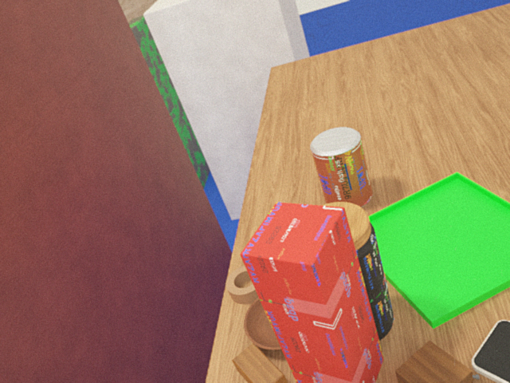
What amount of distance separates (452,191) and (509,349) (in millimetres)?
271

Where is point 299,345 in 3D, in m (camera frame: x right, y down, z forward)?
(0.040, 0.140, 0.433)

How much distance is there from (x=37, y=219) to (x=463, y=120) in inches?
30.23

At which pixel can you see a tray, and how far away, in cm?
[445,247], 60.1 cm

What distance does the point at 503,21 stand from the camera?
1.109 meters

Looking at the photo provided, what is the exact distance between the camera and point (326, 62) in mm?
1246

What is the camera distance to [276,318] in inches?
16.66

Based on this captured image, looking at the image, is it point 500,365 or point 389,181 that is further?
point 389,181

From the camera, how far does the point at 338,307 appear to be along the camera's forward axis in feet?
1.295

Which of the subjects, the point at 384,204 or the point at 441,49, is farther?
the point at 441,49

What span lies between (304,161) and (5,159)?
0.515 meters

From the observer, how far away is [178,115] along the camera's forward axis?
2386 mm

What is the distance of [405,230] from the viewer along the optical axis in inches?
25.48

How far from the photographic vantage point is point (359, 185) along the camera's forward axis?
69.6cm

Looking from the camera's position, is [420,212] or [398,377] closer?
[398,377]

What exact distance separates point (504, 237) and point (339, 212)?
310 mm

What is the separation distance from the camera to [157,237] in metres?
1.252

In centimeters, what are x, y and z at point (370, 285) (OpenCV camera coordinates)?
(11.5, 9.4, 47.5)
